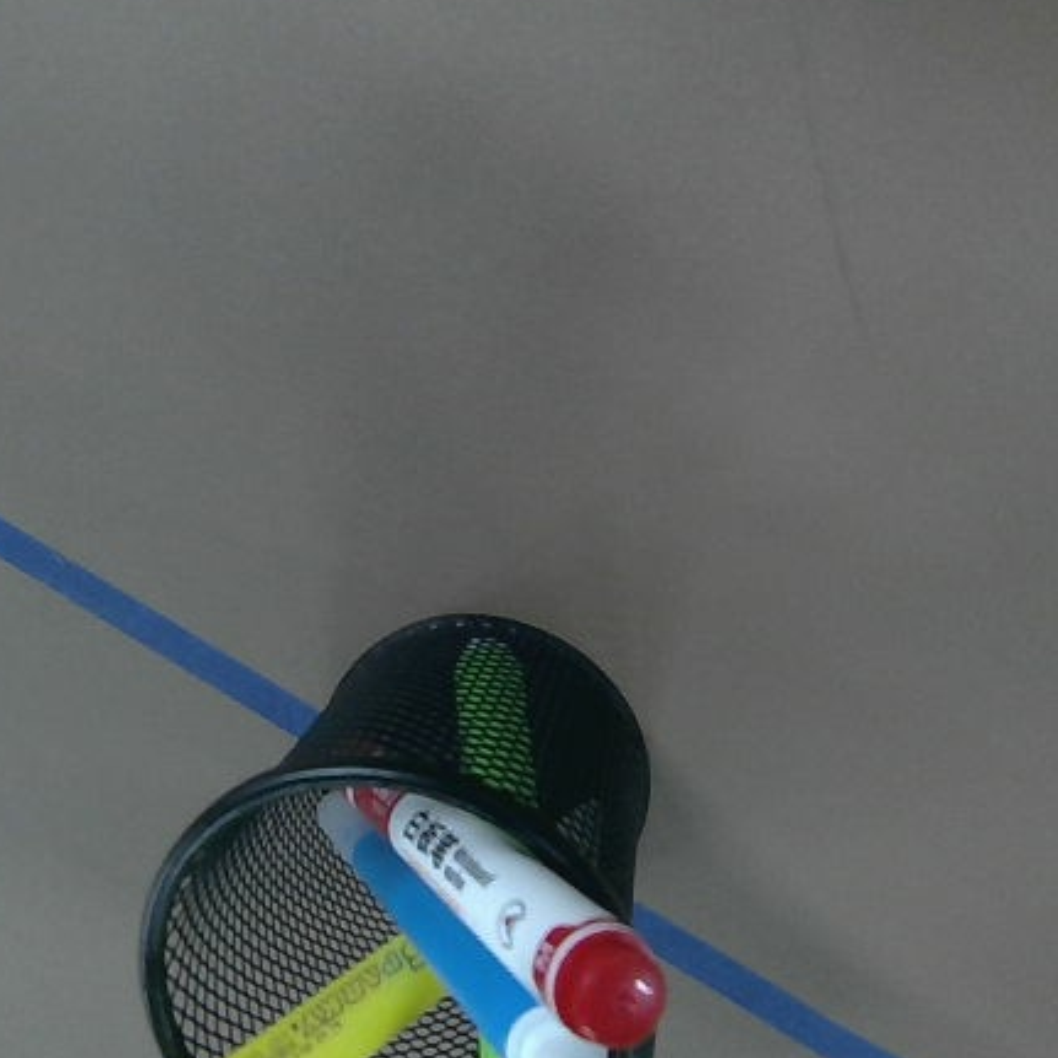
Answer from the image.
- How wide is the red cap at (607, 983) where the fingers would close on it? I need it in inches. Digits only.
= 0.6
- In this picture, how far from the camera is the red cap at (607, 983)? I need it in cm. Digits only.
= 14.5
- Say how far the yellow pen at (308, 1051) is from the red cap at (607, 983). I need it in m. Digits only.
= 0.081
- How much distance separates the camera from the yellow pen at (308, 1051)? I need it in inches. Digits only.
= 8.0
